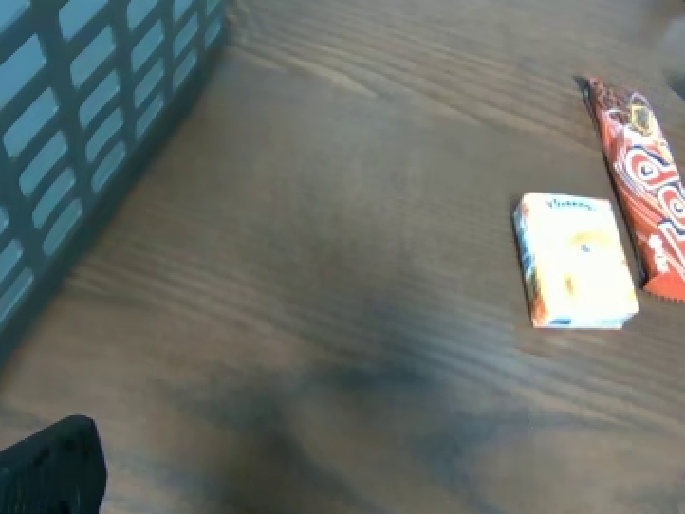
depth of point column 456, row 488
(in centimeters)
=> 28.3 cm.
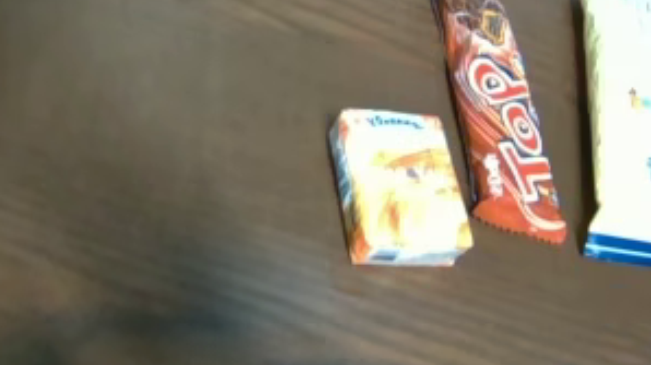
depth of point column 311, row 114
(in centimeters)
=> 37.9 cm.
